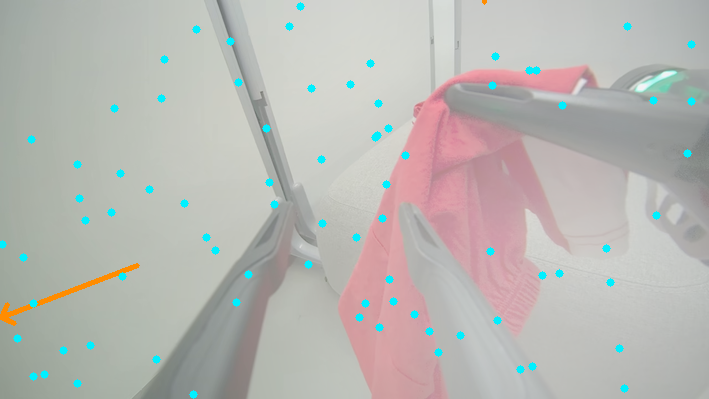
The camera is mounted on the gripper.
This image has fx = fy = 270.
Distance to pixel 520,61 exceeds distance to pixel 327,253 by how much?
The depth offset of pixel 520,61 relative to pixel 327,253 is 0.604 m.
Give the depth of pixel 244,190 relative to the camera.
From where the picture was taken, pixel 244,190 is about 0.649 m away.
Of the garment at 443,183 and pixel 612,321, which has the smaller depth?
Of the garment at 443,183 and pixel 612,321, the shallower in depth is the garment at 443,183.
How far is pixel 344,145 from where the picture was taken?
Relative to the camera, pixel 344,145 sits at a depth of 0.941 m.
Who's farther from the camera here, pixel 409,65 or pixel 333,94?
Of pixel 409,65 and pixel 333,94, the more distant from the viewpoint is pixel 409,65.
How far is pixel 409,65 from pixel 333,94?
Taking depth into account, pixel 409,65 and pixel 333,94 are 0.560 m apart.
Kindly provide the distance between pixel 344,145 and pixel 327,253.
Pixel 327,253 lies at a distance from pixel 344,145 of about 0.498 m.
